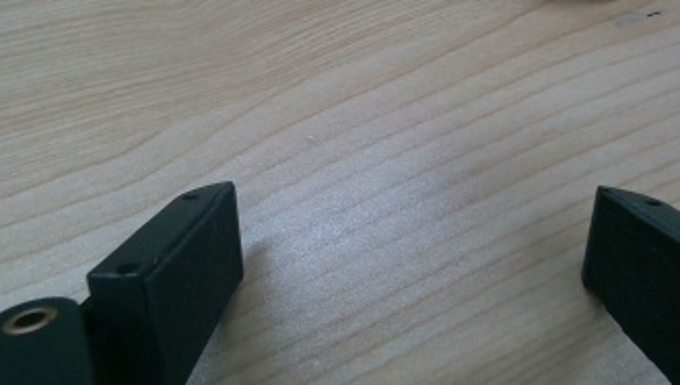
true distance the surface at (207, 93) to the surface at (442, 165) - 70 millimetres.
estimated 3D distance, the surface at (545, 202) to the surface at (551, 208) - 2 millimetres.
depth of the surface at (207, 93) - 132 millimetres.
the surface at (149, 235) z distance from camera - 71 millimetres.
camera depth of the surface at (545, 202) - 110 millimetres.
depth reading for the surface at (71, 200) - 118 millimetres.
